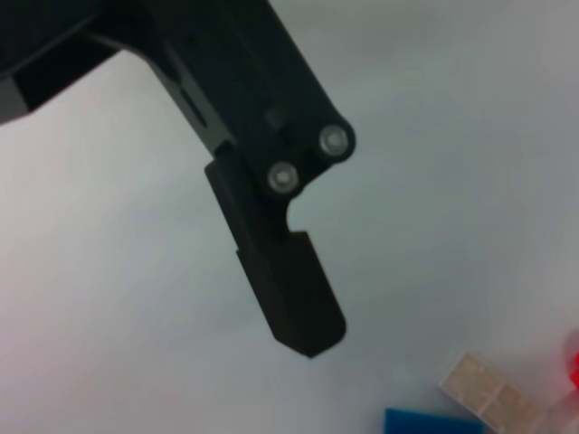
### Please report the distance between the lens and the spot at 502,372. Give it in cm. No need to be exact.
about 20cm

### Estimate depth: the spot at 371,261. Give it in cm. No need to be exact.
about 21cm

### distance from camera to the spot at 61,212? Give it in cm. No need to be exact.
about 23cm

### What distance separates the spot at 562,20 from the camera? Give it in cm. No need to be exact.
about 24cm

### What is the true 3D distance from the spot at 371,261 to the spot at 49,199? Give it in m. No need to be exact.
about 0.14m

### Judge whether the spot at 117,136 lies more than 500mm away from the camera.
nope

